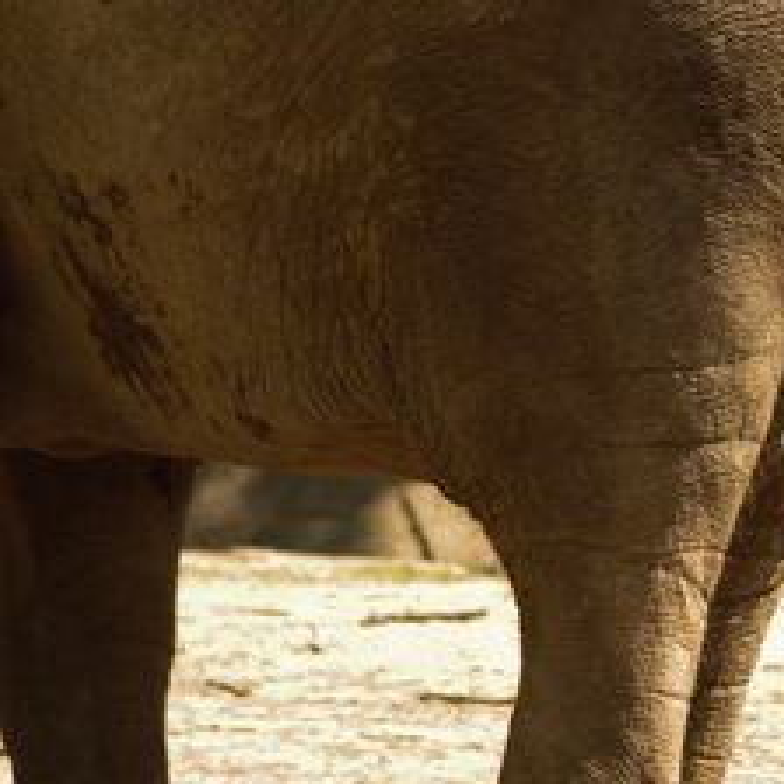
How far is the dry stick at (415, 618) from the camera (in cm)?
2612.5
